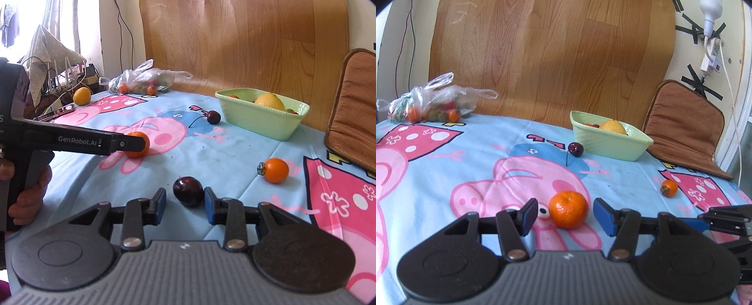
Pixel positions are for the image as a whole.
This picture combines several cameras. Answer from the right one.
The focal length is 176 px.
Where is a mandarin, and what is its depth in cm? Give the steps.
Position in the image: (568, 209)
Endpoints: (548, 206), (587, 213)
Apparent size = √((587 - 548)² + (213 - 206)²) = 40 px
Actual size ≈ 3.7 cm
Depth = focal length × actual size / apparent size = 176 × 3.7 / 40 = 16.3 cm
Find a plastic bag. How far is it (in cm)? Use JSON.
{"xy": [432, 101], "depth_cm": 29.5}
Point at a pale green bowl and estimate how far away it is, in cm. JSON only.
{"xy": [609, 145], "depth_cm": 31.3}
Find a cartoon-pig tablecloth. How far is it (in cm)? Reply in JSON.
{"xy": [447, 150], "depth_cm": 22.5}
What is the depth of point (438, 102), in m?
0.30
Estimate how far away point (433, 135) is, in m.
0.26
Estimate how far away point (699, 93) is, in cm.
44.0
